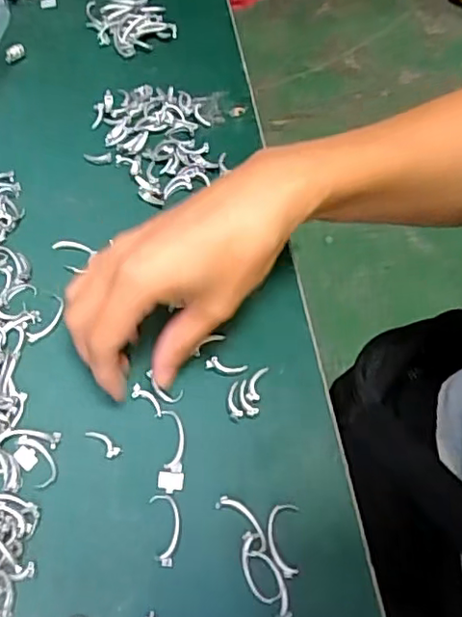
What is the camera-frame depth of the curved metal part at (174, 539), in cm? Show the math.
Opposite edges: (162, 494), (170, 568)
Physical size parallel to the image plane ≈ 3.5 cm
Size in pixels = √((170 - 162)² + (568 - 494)²) = 74 px
Focal length ≈ 600 px
Depth = focal length · physical size / size in pixels = 600 · 3.5 / 74 = 28.4 cm
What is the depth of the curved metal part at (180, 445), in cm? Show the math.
Opposite edges: (177, 413), (173, 472)
Physical size parallel to the image plane ≈ 3.0 cm
Size in pixels = √((177 - 173)² + (472 - 413)²) = 59 px
Depth = focal length · physical size / size in pixels = 600 · 3.0 / 59 = 30.5 cm
